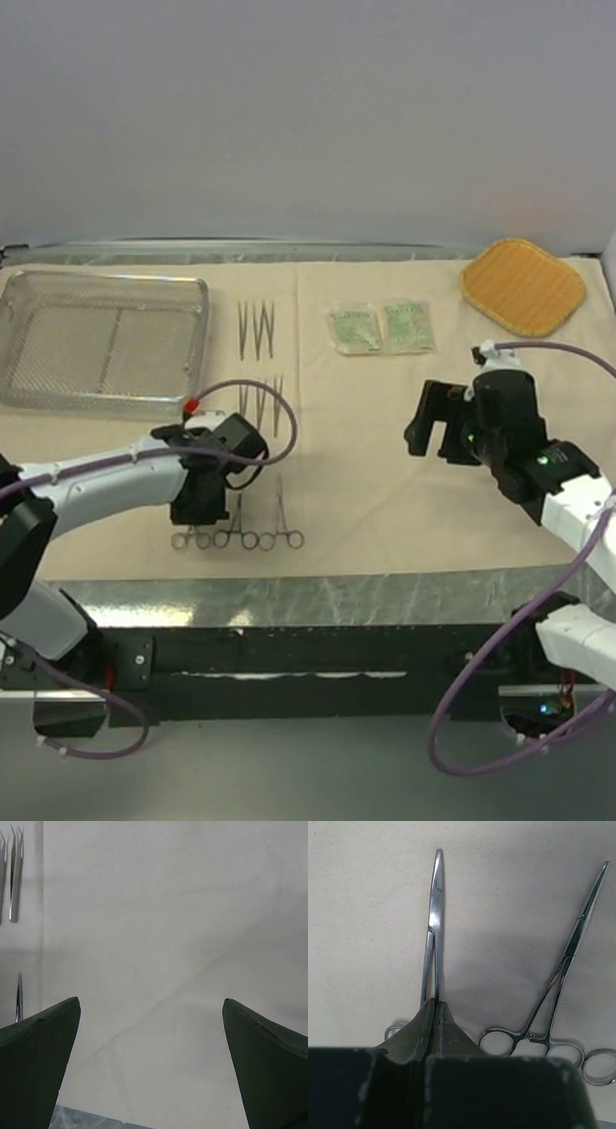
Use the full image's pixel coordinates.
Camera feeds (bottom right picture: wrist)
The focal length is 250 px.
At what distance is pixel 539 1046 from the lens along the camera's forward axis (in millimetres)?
161

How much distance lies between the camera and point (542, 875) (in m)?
0.114

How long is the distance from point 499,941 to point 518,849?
0.142ft

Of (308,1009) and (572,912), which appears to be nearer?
(572,912)

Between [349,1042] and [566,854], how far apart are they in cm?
17.7

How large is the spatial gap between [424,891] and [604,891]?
0.082m

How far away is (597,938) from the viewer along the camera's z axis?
0.125m

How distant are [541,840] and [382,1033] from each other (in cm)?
14.5

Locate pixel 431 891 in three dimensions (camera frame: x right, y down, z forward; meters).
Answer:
(-0.015, -0.040, 0.122)

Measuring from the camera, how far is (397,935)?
0.134m

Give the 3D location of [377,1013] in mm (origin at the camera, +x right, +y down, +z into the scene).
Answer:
(-56, 26, 163)

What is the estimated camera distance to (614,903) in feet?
0.383

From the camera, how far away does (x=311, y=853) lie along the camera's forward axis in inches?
4.66

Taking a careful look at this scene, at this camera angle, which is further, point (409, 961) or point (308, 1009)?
point (308, 1009)

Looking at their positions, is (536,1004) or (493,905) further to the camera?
(536,1004)

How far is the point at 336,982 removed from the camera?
0.154 m

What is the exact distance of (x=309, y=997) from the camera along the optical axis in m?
0.162

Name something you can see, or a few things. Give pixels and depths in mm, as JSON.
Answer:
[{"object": "forceps", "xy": [437, 917], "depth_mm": 127}]
